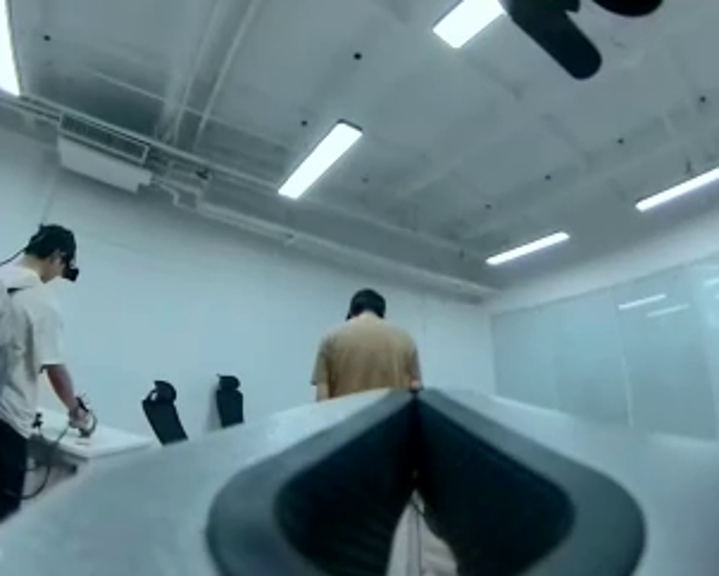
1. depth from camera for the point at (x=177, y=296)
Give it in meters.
I'd say 3.36 metres.
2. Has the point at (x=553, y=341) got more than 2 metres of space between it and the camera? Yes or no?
Yes
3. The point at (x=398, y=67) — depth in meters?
2.52 metres.
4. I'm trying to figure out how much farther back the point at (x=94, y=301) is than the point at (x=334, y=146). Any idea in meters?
Depth difference is 0.55 metres.
